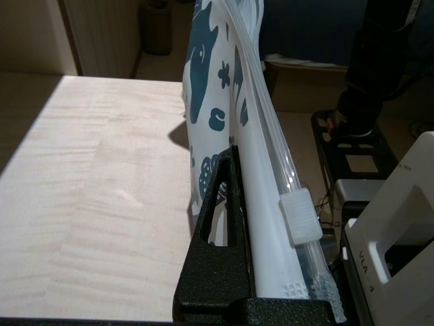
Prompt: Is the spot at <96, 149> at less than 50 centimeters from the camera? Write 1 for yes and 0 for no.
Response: 1

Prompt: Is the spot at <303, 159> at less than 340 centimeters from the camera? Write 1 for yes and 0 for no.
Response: 1

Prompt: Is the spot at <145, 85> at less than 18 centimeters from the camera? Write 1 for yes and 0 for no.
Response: 0

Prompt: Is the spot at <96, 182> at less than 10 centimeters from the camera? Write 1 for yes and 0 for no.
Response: 0

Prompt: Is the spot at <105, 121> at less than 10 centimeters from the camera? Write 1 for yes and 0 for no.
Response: 0

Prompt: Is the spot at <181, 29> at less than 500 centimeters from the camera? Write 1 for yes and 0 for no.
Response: 1

